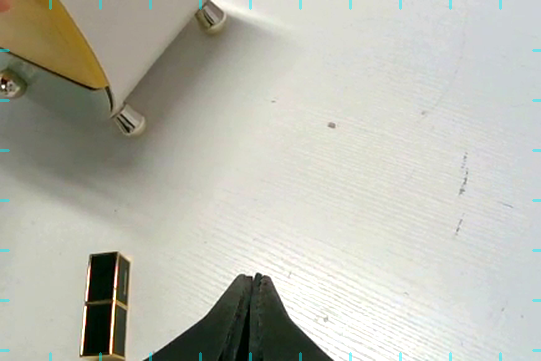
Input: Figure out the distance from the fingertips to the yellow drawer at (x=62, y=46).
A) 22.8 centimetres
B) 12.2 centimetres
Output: A
